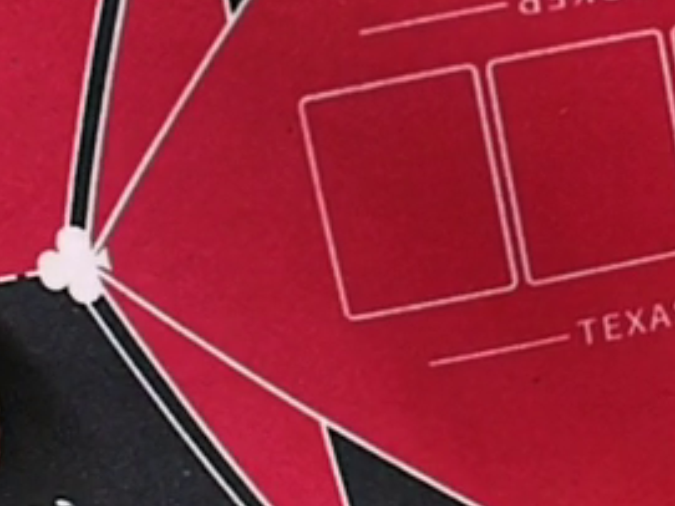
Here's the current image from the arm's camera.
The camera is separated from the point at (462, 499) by 17.9 cm.
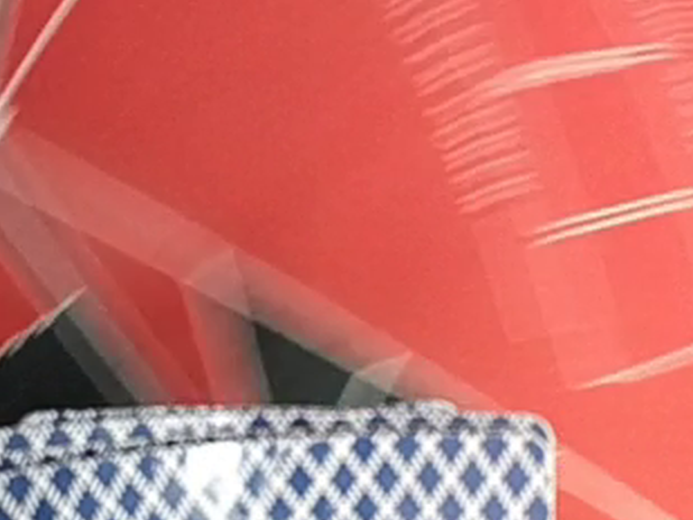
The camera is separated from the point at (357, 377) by 16.1 cm.
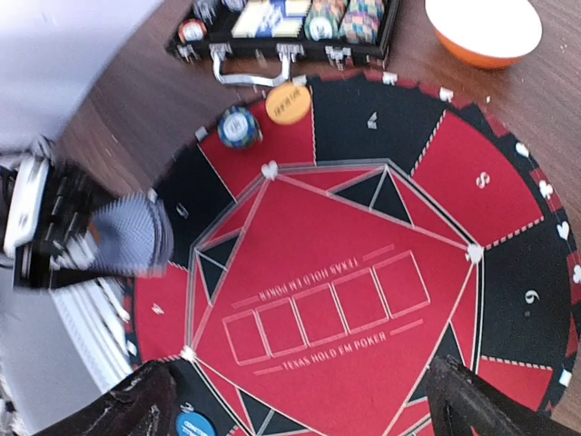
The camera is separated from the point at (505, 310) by 20.7 cm.
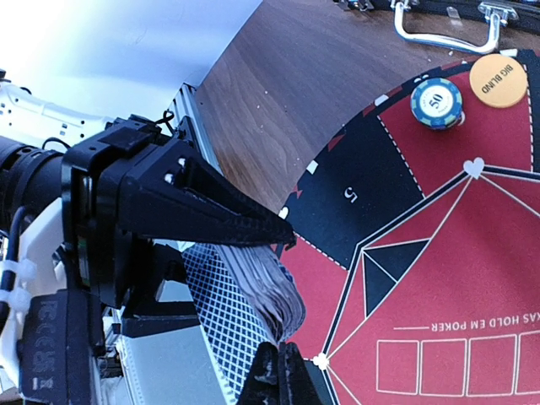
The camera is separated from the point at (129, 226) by 9.8 cm.
